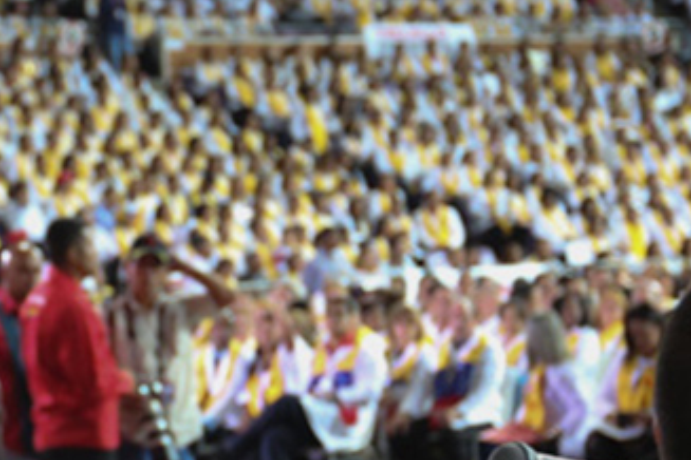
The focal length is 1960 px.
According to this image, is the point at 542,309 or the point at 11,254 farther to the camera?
the point at 542,309

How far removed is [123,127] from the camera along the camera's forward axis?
19.4 m

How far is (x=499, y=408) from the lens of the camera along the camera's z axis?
37.8ft

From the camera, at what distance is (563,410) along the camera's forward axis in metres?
9.68

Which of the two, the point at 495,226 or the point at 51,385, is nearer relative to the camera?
the point at 51,385

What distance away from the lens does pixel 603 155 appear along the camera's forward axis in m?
21.4

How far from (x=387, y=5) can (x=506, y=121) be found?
326cm

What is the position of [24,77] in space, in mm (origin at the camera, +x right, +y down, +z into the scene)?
(-3172, -1514, 19356)

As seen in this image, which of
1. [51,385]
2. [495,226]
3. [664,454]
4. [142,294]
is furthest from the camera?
[495,226]

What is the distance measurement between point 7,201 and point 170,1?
22.8ft

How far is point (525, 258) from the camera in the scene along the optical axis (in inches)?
727

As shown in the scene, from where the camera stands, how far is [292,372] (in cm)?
1155

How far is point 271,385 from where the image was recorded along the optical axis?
11.5m

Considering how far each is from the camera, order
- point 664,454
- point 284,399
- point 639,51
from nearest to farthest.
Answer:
point 664,454, point 284,399, point 639,51

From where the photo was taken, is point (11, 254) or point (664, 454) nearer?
point (664, 454)

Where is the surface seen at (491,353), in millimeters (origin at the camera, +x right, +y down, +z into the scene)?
(851, 724, 11517)

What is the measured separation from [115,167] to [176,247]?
2.09m

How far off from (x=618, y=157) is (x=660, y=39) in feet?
10.2

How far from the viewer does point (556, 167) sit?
20.7 meters

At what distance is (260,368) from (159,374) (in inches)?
121

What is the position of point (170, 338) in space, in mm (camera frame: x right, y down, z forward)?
(-788, 489, 8796)

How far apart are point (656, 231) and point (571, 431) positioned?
10048 mm

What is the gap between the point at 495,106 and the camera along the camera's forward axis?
22239mm
